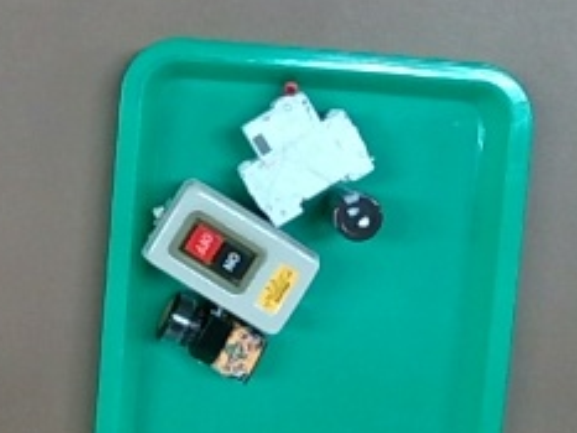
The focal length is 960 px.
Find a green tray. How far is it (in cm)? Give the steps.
Pixel: (367, 409)
Edges: (108, 289), (510, 319)
Size in the image = √((510 - 108)² + (319 - 289)²) = 403 px
Actual size ≈ 26.0 cm
Distance from the camera = focal length × actual size / size in the image = 960 × 26.0 / 403 = 61.9 cm
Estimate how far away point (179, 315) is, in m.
0.606
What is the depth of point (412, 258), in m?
0.638
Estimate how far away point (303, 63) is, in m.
0.609
